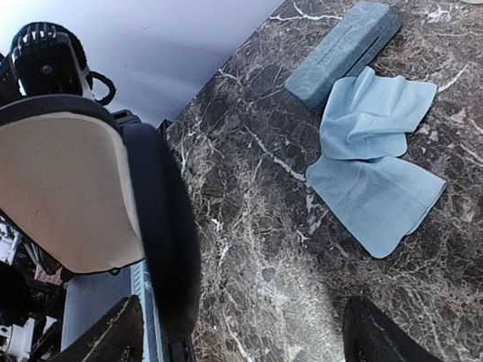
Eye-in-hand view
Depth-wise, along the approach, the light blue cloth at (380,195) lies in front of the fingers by 14.2 centimetres.
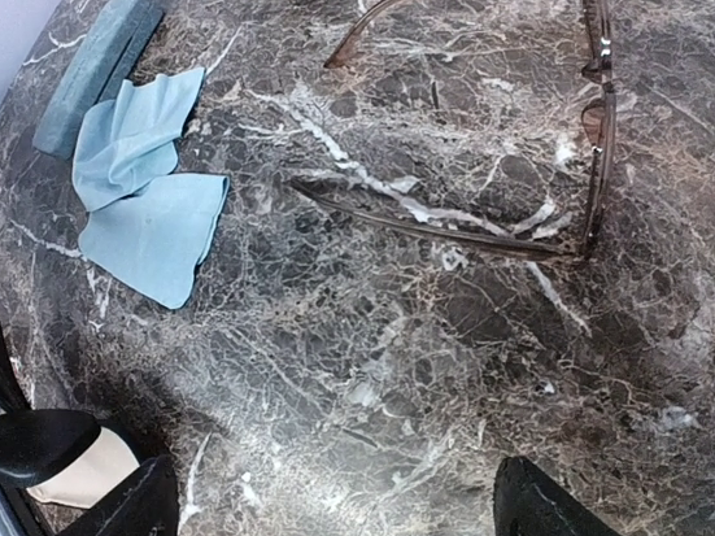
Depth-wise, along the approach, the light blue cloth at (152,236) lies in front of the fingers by 18.1 centimetres.
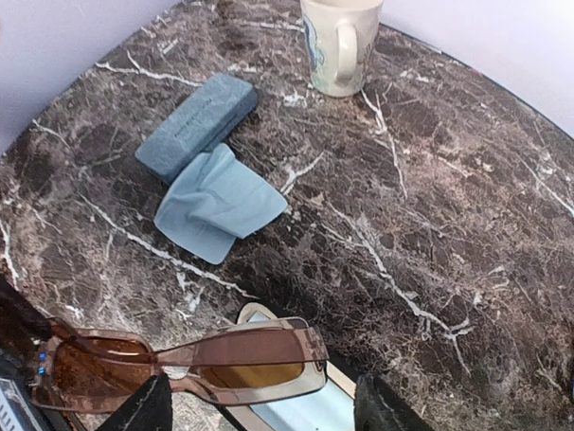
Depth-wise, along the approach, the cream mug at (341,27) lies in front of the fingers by 26.8 centimetres.
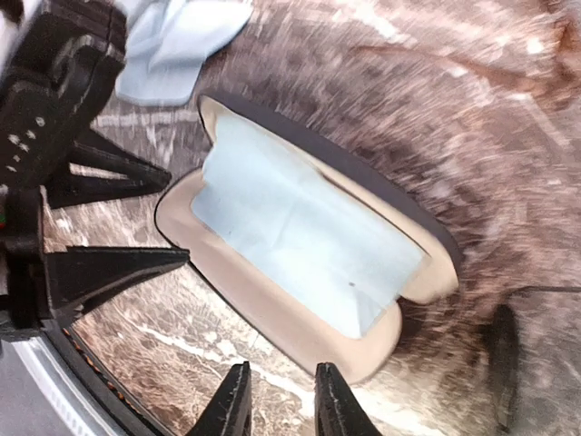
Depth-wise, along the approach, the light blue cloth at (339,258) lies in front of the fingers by 7.3 centimetres.
